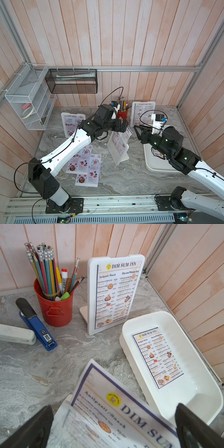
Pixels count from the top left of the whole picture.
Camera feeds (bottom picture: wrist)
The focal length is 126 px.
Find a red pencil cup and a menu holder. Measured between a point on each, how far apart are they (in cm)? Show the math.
Red pencil cup: pixel (55, 310), depth: about 32.8 cm
Menu holder: pixel (115, 293), depth: about 35.3 cm
Difference across the image: about 16.5 cm
Depth difference = 35.3 - 32.8 = 2.5 cm
Straight-line distance = sqrt(difference across the image^2 + depth difference^2) = sqrt(16.5^2 + 2.5^2) = 16.7 cm
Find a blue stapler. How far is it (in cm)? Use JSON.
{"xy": [38, 329], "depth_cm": 33.2}
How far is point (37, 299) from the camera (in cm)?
41.3
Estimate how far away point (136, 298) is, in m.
0.56
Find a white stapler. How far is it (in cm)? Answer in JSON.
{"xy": [10, 333], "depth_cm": 31.3}
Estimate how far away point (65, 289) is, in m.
0.32
